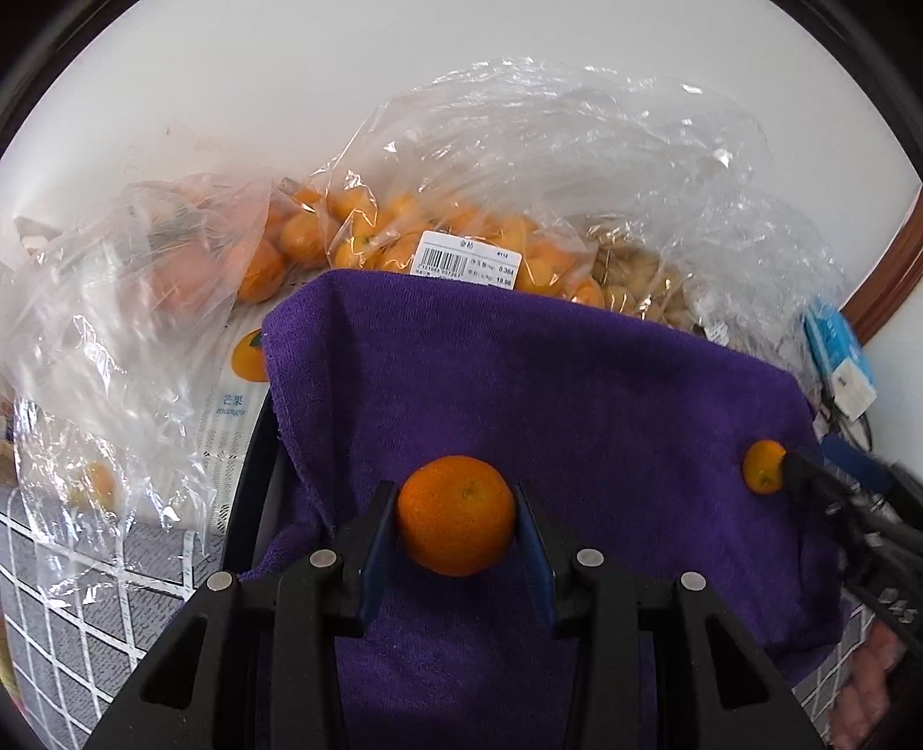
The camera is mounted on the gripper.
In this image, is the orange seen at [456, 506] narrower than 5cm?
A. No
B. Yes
B
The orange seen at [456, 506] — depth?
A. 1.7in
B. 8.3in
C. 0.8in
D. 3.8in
D
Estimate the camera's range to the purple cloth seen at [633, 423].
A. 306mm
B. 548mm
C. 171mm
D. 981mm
C
